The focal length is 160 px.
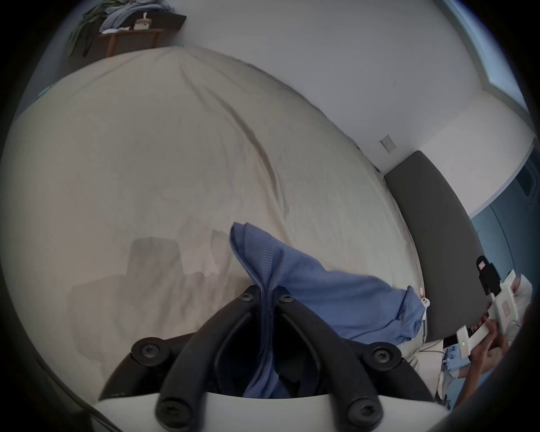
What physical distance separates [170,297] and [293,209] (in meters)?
0.211

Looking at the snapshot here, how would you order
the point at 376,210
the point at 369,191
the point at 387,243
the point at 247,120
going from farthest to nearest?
the point at 369,191
the point at 376,210
the point at 387,243
the point at 247,120

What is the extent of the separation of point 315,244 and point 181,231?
0.647 ft

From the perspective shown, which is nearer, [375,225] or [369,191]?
[375,225]

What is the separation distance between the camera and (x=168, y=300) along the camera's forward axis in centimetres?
11.2

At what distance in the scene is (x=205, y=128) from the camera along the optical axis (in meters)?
0.241

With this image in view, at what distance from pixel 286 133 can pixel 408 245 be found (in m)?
0.983

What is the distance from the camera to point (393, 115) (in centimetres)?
89.0

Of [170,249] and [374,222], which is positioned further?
[374,222]

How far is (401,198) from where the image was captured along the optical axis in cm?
106.4

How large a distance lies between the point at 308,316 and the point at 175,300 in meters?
0.117

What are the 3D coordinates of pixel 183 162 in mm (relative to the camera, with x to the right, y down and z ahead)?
(-115, -72, 185)

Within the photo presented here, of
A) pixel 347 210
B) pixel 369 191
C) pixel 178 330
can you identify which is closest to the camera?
pixel 178 330

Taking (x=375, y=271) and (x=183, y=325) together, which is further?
(x=375, y=271)

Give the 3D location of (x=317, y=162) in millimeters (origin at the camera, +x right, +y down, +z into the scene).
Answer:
(135, -155, 424)

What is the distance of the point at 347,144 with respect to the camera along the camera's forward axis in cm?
92.9

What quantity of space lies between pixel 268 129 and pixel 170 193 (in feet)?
0.968

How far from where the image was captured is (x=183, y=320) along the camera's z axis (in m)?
0.110

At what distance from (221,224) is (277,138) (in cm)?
28.0

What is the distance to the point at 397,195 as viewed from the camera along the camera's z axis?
1115 mm

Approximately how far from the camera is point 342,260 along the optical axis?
0.905ft

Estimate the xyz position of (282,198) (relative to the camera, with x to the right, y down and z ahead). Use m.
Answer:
(0.020, -0.031, 0.258)

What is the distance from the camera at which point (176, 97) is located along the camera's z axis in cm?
23.9
